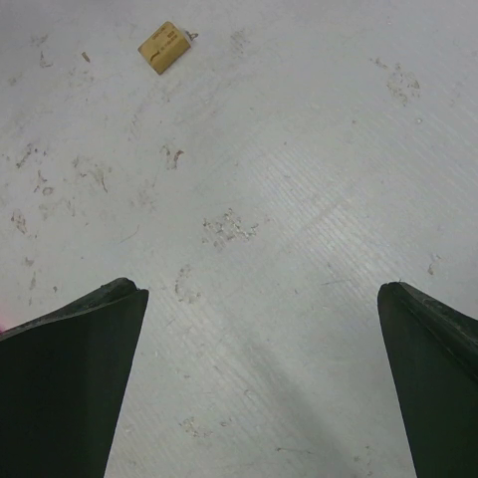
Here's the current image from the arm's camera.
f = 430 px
The small tan block is roughly 3.2 cm across.
